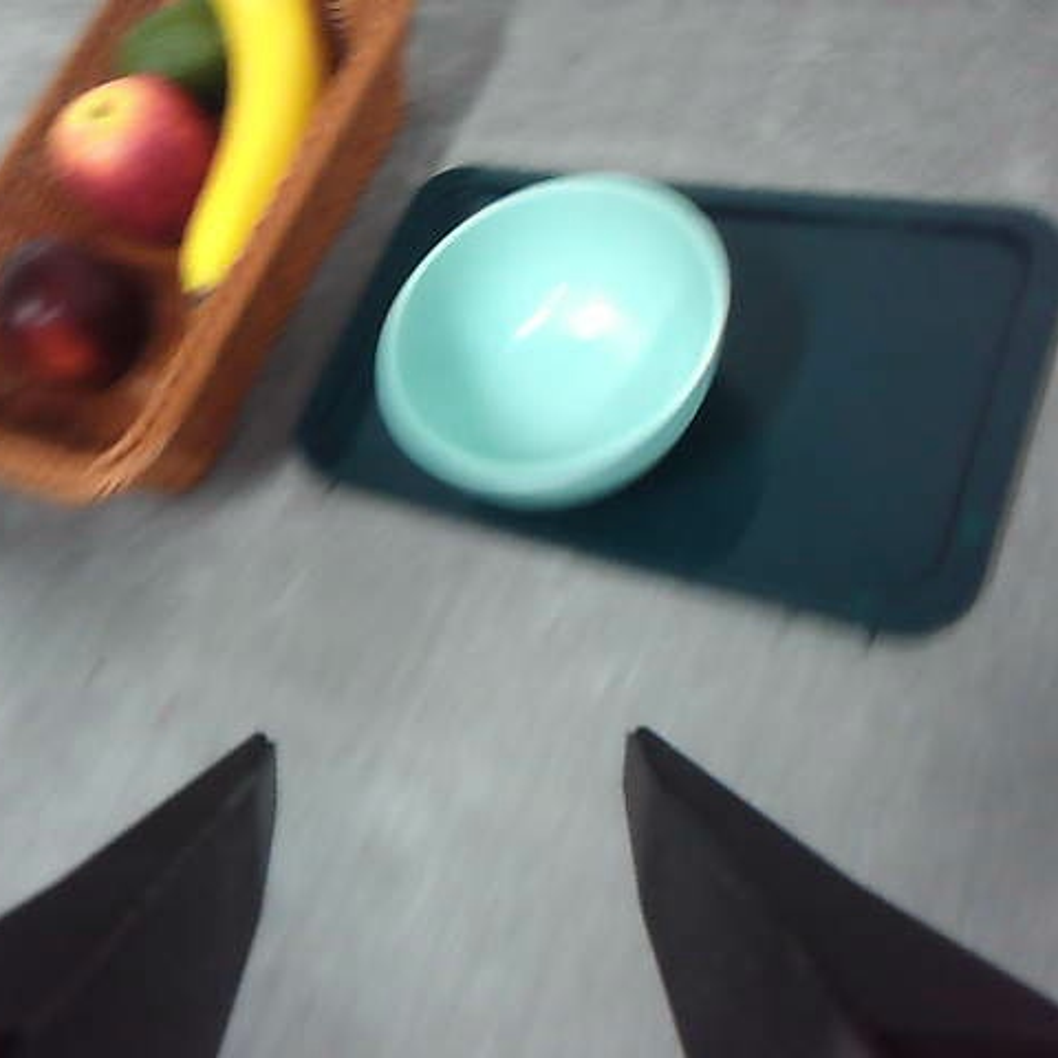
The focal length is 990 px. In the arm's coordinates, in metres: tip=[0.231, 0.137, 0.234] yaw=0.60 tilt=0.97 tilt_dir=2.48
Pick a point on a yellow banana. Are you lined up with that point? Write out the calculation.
Yellow banana: pixel (256, 113)
Going straight down, the gripper lands at: (739, 966)
Offset right in the picture ≈ -0.143 m
Offset up in the picture ≈ 0.339 m
Picture right, in the arm's axes = (cos(yaw), sin(yaw)) = (cos(0.60), sin(0.60)) = (0.825, 0.565)
Picture up, in the arm's axes = (-sin(yaw), cos(yaw)) = (-0.565, 0.825)
Move = offset right · picture right + offset up · picture up = -0.143 · (0.825, 0.565) + 0.339 · (-0.565, 0.825) = (-0.310, 0.199) m
Goal = tip + move = (0.231, 0.137) + (-0.310, 0.199) = (-0.079, 0.336) m
Length of the move = √((-0.310)² + 0.199²) = 0.368 m
Lined up (within 0.02 m)? 0.368 ≥ 0.02, so no
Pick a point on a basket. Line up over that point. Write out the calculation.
Basket: pixel (153, 430)
Going straight down, the gripper lands at: (739, 966)
Offset right in the picture ≈ -0.181 m
Offset up in the picture ≈ 0.188 m
Picture right, in the arm's axes = (cos(yaw), sin(yaw)) = (cos(0.60), sin(0.60)) = (0.825, 0.565)
Picture up, in the arm's axes = (-sin(yaw), cos(yaw)) = (-0.565, 0.825)
Move = offset right · picture right + offset up · picture up = -0.181 · (0.825, 0.565) + 0.188 · (-0.565, 0.825) = (-0.256, 0.053) m
Goal = tip + move = (0.231, 0.137) + (-0.256, 0.053) = (-0.025, 0.190) m
Length of the move = √((-0.256)² + 0.053²) = 0.261 m
Lined up before moving (within 0.02 m)? 0.261 ≥ 0.02, so no
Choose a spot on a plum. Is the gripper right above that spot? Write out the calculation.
Plum: pixel (65, 316)
Going straight down, the gripper lands at: (739, 966)
Offset right in the picture ≈ -0.240 m
Offset up in the picture ≈ 0.264 m
Picture right, in the arm's axes = (cos(yaw), sin(yaw)) = (cos(0.60), sin(0.60)) = (0.825, 0.565)
Picture up, in the arm's axes = (-sin(yaw), cos(yaw)) = (-0.565, 0.825)
Move = offset right · picture right + offset up · picture up = -0.240 · (0.825, 0.565) + 0.264 · (-0.565, 0.825) = (-0.347, 0.082) m
Goal = tip + move = (0.231, 0.137) + (-0.347, 0.082) = (-0.116, 0.219) m
Length of the move = √((-0.347)² + 0.082²) = 0.357 m
Lined up (within 0.02 m)? 0.357 ≥ 0.02, so no
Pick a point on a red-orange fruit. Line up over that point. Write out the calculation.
Red-orange fruit: pixel (131, 150)
Going straight down, the gripper lands at: (739, 966)
Offset right in the picture ≈ -0.203 m
Offset up in the picture ≈ 0.333 m
Picture right, in the arm's axes = (cos(yaw), sin(yaw)) = (cos(0.60), sin(0.60)) = (0.825, 0.565)
Picture up, in the arm's axes = (-sin(yaw), cos(yaw)) = (-0.565, 0.825)
Move = offset right · picture right + offset up · picture up = -0.203 · (0.825, 0.565) + 0.333 · (-0.565, 0.825) = (-0.356, 0.160) m
Goal = tip + move = (0.231, 0.137) + (-0.356, 0.160) = (-0.125, 0.297) m
Length of the move = √((-0.356)² + 0.160²) = 0.390 m
Lined up before moving (within 0.02 m)? 0.390 ≥ 0.02, so no
